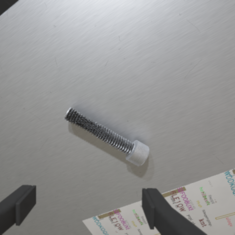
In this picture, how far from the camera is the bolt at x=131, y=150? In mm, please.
243

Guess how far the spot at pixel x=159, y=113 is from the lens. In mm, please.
249

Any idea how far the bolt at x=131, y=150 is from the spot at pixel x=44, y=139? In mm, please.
136

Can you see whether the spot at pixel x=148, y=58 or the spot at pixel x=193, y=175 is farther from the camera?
spot at pixel x=193, y=175

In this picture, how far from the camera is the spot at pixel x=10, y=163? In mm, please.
291

